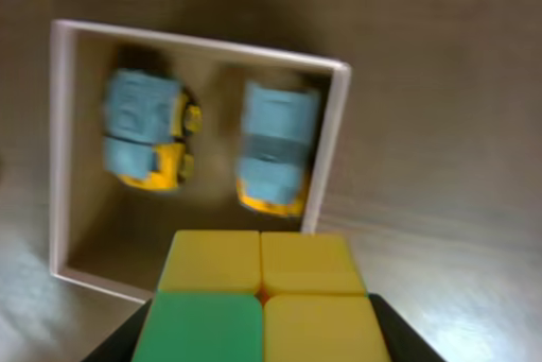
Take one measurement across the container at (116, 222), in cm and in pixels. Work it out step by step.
Actual size ~ 19.8 cm
Opposite edges: (51, 152), (324, 191)
Size in pixels = sqrt((324 - 51)**2 + (191 - 152)**2) = 276 px
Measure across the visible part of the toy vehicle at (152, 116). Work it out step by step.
Actual size ~ 9.1 cm
Opposite edges: (139, 187), (160, 77)
Size in pixels = sqrt((160 - 139)**2 + (187 - 77)**2) = 112 px
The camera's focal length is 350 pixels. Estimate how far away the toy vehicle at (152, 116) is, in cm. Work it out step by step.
Depth = focal length * actual size / size in pixels = 350 * 9.1 / 112 = 28.4 cm
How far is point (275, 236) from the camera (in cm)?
9.8
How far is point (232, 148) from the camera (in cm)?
31.8
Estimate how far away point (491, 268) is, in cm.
29.6
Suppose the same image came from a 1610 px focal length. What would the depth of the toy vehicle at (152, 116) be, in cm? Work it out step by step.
Depth = focal length * actual size / size in pixels = 1610 * 9.1 / 112 = 130.8 cm
